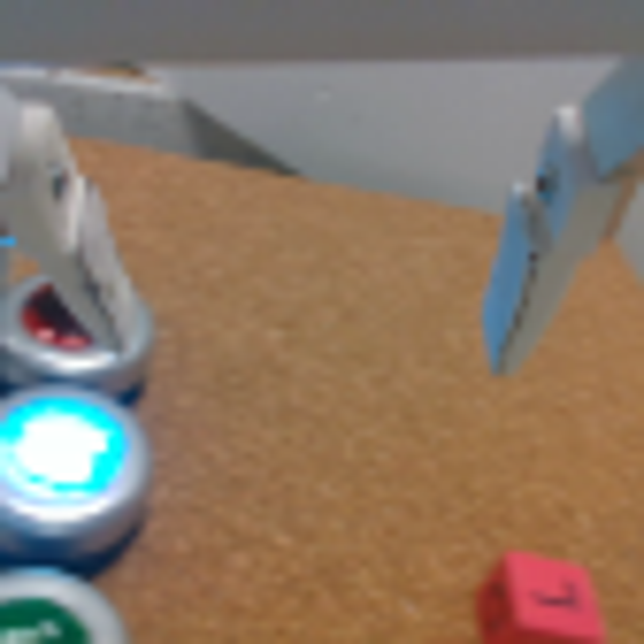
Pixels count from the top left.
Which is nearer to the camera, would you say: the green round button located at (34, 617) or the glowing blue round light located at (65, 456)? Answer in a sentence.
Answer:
Looking at the green round button located at (34, 617) and the glowing blue round light located at (65, 456), what sits nearer the lens is the green round button.
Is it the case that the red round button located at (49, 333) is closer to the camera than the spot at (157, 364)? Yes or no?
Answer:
yes
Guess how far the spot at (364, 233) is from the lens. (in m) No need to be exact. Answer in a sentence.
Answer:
The spot at (364, 233) appears at a camera distance of 0.54 m.
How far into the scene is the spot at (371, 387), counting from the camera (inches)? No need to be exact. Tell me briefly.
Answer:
The spot at (371, 387) is at a depth of 17 in.
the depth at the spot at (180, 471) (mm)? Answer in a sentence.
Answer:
The spot at (180, 471) has a depth from the camera of 359 mm.
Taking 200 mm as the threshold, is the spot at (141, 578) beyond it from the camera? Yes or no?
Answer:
yes
